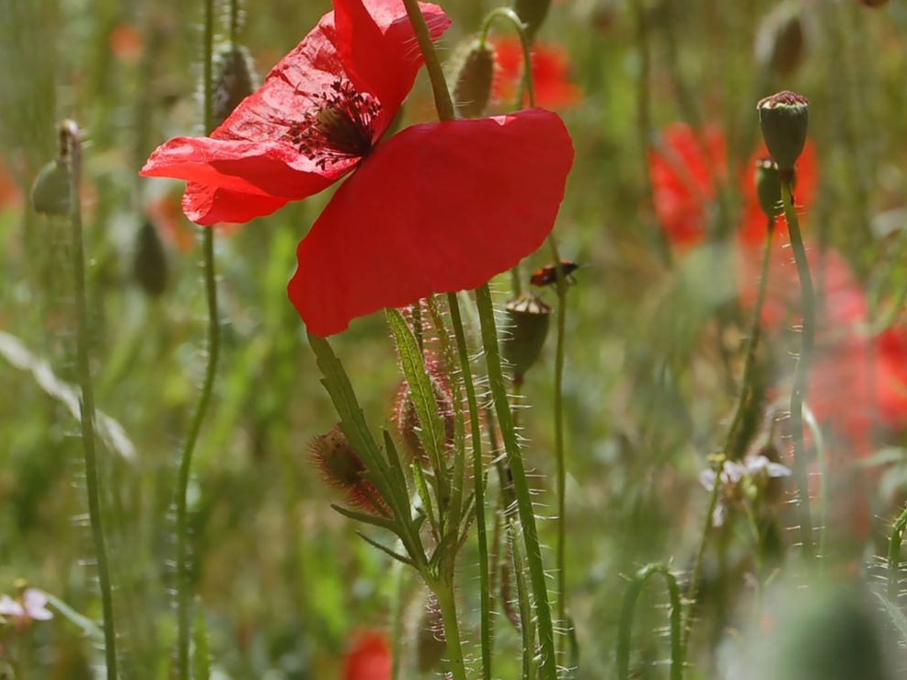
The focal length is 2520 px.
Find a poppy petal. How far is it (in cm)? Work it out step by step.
Position in the image: (433, 216)
Edges: (292, 301), (568, 138)
Apparent size = sqrt((568 - 292)**2 + (301 - 138)**2) = 321 px
Actual size ~ 4.3 cm
Depth = focal length * actual size / apparent size = 2520 * 4.3 / 321 = 33.8 cm
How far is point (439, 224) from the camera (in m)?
0.336
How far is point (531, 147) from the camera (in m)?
0.339
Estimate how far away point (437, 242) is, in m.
0.334
